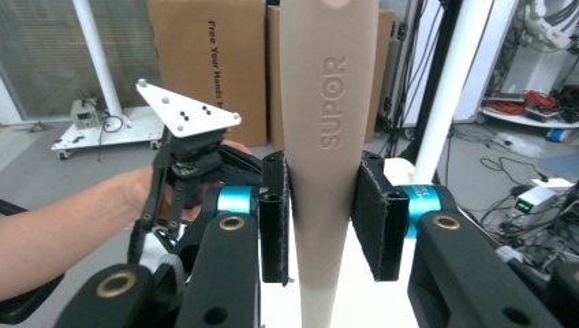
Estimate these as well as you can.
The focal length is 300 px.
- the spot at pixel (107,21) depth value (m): 2.20
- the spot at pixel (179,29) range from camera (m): 1.62
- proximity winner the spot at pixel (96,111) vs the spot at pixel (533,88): spot at pixel (96,111)
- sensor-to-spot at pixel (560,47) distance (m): 2.15
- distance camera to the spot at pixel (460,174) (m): 1.92
